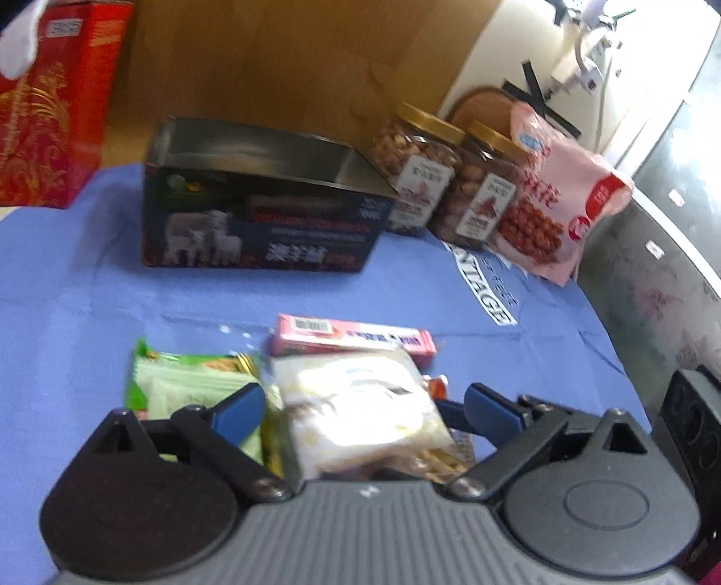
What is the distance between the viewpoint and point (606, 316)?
55.9cm

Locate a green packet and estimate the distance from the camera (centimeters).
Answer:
(189,378), 13.4 centimeters

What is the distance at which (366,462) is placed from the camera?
0.468 ft

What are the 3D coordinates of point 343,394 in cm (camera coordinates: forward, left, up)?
(15.8, 1.2, -4.1)

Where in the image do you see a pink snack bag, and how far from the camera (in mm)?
(559, 198), 413 mm

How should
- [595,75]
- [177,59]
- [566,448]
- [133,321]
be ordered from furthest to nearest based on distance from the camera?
1. [595,75]
2. [177,59]
3. [133,321]
4. [566,448]

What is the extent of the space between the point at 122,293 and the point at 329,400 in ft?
0.524

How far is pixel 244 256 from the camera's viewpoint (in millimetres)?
245

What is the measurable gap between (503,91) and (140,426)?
0.531 metres

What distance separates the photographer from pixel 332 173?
13.67 inches

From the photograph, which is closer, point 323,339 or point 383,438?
point 383,438

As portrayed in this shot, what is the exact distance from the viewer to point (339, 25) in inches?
10.73

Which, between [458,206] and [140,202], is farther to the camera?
[458,206]

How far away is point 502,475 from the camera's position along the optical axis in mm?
63

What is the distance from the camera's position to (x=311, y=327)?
21.3cm

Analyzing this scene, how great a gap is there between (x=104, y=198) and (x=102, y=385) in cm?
19.9

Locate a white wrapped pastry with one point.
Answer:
[361,410]

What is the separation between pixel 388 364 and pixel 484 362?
14.3 centimetres

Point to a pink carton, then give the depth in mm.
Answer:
(356,340), 221 mm

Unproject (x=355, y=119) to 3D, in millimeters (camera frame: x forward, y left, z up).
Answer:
(381, 17, 243)

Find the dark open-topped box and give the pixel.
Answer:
(266, 207)

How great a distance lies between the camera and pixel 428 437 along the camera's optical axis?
16.0 centimetres

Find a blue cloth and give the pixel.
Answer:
[68,288]
